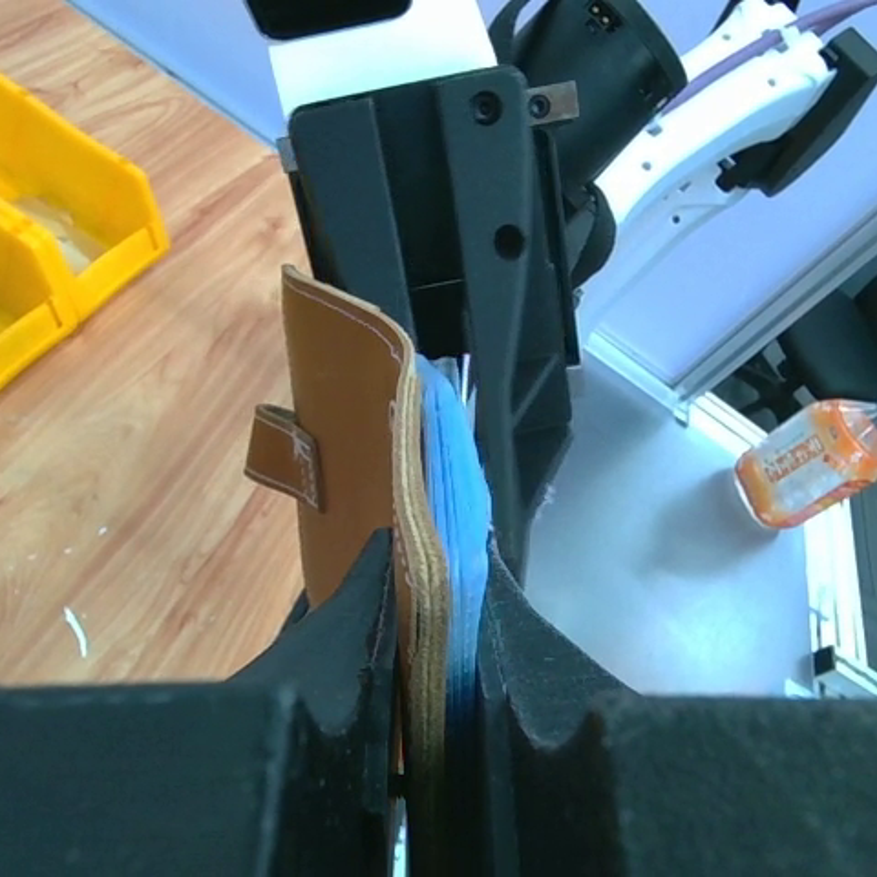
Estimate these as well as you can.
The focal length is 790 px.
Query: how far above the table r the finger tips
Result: Approximately 39.5 centimetres.
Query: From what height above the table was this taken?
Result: Approximately 51.0 centimetres.
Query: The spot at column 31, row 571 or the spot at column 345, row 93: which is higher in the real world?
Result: The spot at column 345, row 93.
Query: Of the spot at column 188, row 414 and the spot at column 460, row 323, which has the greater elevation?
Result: The spot at column 460, row 323.
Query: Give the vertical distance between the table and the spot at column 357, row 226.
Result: Approximately 39.7 centimetres.
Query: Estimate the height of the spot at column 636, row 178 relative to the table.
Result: Approximately 36.2 centimetres.
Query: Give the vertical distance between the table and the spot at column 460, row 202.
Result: Approximately 41.3 centimetres.
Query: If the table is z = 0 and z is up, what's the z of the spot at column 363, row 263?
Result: Approximately 39.3 centimetres.
